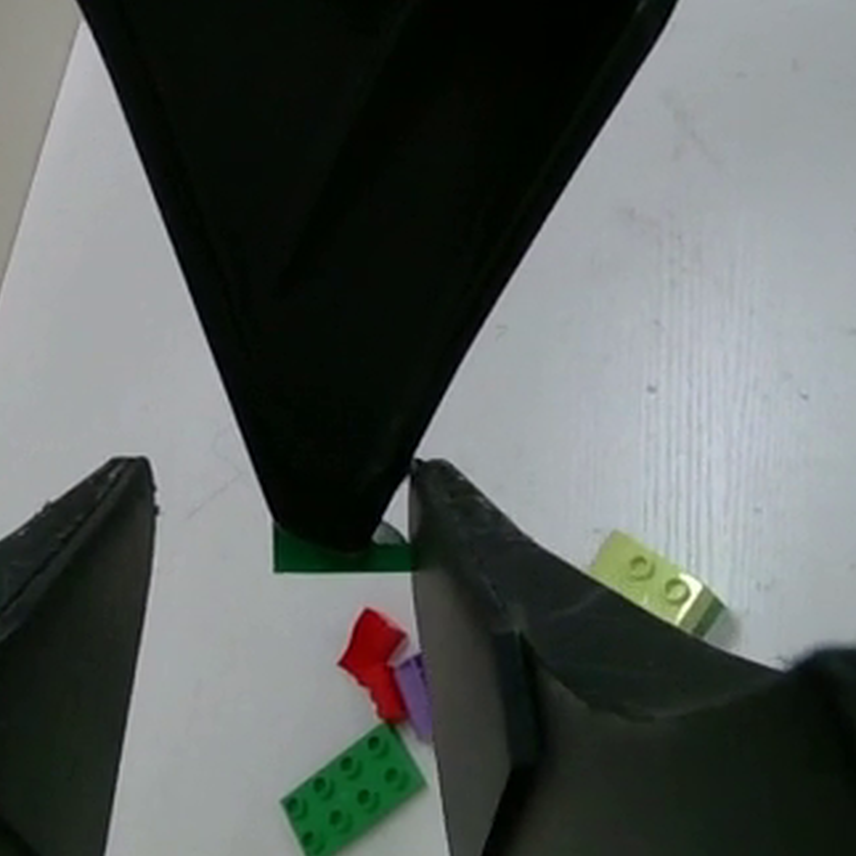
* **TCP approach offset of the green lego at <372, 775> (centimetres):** 6.4
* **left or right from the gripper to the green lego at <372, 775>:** right
